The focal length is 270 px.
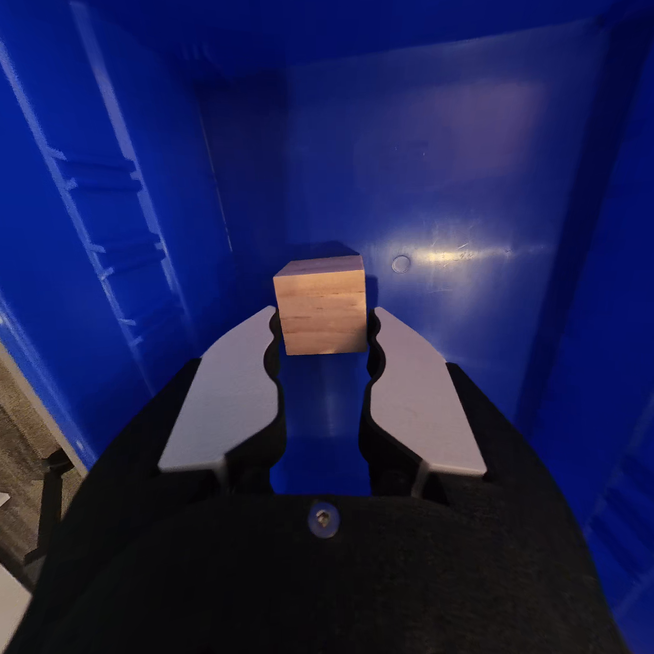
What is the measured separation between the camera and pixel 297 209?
5.53 inches

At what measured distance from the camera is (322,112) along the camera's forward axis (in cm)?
12.2

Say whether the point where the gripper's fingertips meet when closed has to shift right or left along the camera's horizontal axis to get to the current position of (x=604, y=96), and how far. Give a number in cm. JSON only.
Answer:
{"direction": "right", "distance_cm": 11.5}

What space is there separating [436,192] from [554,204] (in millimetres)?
56

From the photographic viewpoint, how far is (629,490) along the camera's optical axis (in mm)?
128

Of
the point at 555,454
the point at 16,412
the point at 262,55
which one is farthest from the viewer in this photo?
the point at 16,412

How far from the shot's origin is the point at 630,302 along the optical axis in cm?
11.9

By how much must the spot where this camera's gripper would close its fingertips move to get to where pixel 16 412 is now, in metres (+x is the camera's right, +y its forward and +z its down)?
(-1.447, 1.137, 0.406)

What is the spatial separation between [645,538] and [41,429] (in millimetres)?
1964

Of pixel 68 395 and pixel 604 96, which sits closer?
pixel 68 395

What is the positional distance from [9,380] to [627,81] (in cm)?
189.7

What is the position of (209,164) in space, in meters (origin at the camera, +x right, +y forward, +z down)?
(-0.057, 0.134, -0.079)

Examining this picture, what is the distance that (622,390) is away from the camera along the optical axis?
127mm

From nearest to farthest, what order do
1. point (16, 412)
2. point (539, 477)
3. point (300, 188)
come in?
point (539, 477), point (300, 188), point (16, 412)

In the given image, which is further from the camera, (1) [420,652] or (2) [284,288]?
(2) [284,288]

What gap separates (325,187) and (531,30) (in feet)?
0.318

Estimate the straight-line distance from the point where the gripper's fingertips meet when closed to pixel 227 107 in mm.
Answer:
103

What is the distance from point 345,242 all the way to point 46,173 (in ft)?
0.364

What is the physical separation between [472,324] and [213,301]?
0.144 metres

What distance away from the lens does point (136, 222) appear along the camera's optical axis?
93mm

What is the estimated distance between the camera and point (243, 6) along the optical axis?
8.2 cm

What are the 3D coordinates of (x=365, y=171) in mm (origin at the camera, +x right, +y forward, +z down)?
(18, 131, -74)

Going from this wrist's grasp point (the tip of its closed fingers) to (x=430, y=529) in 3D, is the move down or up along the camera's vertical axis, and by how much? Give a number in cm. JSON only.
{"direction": "down", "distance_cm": 4.4}

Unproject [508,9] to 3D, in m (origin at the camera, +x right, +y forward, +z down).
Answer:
(0.063, 0.095, -0.110)

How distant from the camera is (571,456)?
6.26 inches

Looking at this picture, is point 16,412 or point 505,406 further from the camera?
point 16,412

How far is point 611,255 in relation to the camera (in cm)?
12.6
